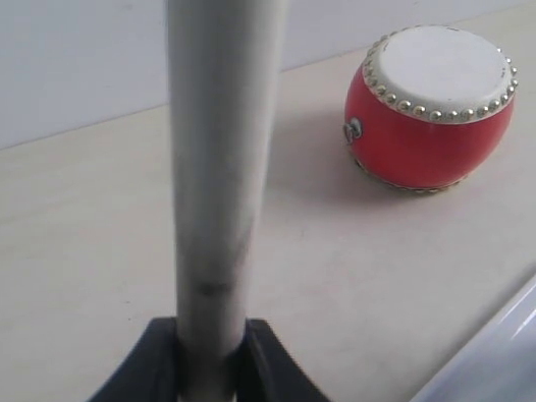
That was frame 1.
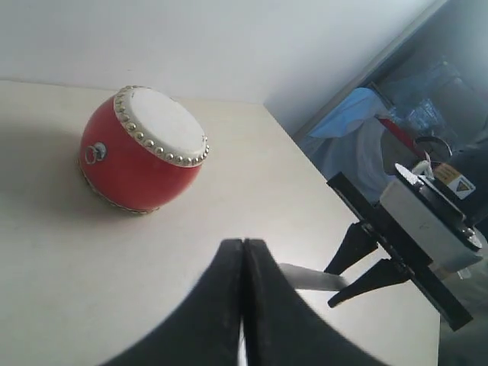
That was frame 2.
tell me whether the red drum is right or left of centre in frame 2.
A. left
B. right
A.
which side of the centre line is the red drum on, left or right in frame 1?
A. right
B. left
A.
